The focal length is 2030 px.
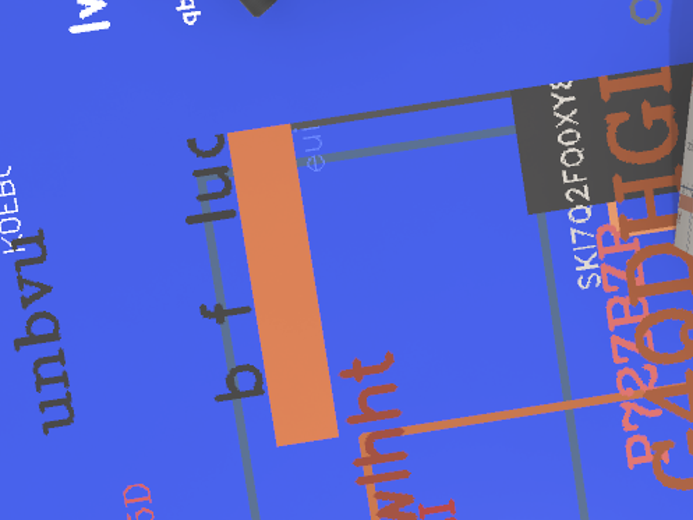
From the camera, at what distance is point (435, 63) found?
1.840 feet

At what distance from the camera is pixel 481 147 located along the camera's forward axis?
56.4 centimetres

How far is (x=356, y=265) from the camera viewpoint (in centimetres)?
56.6

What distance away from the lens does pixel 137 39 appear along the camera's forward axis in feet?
1.832

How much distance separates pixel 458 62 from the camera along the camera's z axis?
561mm

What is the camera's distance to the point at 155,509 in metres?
0.572

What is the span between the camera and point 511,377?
571mm
